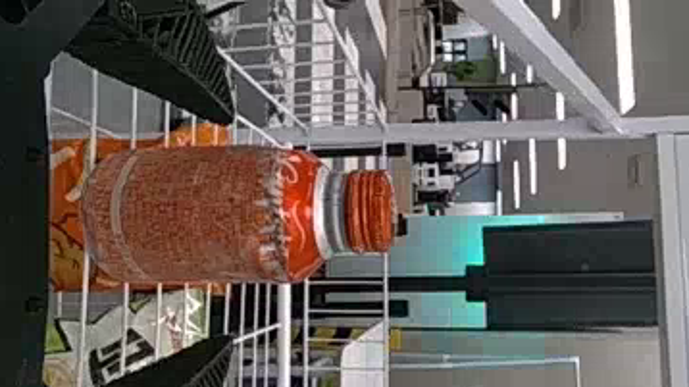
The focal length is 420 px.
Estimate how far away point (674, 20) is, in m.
2.953
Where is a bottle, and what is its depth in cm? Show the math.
Pixel: (235, 214)
Edge pixels: (83, 214), (393, 214)
Size in the image = 393 - 83 = 310 px
Real size ~ 12.9 cm
Depth = focal length * real size / size in the image = 420 * 12.9 / 310 = 17.5 cm
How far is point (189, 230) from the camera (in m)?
0.164
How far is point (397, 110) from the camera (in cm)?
667.0
